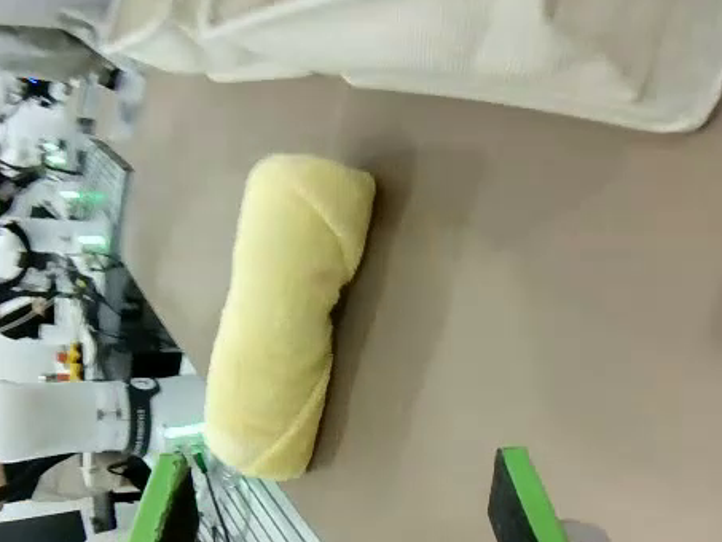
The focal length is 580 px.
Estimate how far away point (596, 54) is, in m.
0.152
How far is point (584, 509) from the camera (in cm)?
23.2
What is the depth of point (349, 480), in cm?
37.4
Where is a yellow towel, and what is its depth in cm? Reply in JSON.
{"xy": [306, 209], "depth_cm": 32.8}
